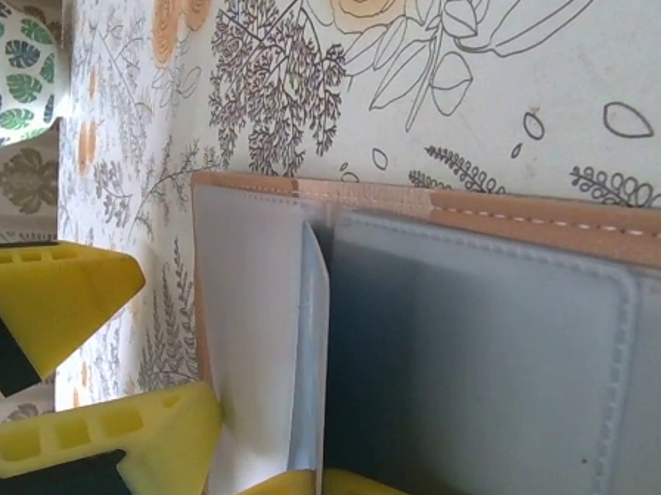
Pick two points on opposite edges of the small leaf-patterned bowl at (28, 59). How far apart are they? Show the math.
Real size ≈ 9.4 cm
Opposite edges: (30, 15), (30, 137)
Size in pixels = 137 − 15 = 122 px
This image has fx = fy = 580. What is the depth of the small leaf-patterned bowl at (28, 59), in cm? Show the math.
Distance from the camera = focal length × real size ÷ size in pixels = 580 × 9.4 ÷ 122 = 44.7 cm
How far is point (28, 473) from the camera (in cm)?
12.4
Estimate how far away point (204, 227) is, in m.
0.18
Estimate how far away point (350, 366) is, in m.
0.11
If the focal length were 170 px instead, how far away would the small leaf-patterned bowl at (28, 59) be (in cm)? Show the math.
Distance from the camera = focal length × real size ÷ size in pixels = 170 × 9.4 ÷ 122 = 13.1 cm
